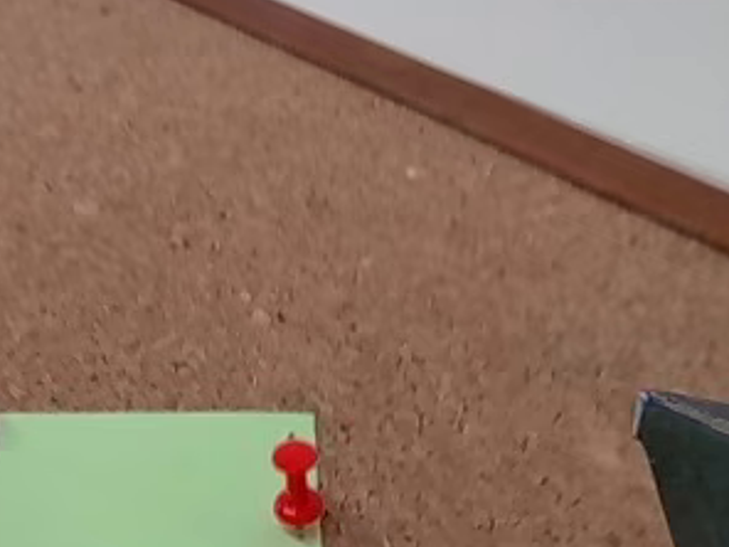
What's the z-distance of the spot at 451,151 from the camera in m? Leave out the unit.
0.234

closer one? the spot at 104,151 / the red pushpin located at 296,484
red pushpin located at 296,484

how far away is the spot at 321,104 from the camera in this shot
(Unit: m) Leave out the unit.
0.248

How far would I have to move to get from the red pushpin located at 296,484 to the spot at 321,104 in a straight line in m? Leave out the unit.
0.122

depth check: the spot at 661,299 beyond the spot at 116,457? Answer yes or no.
Yes

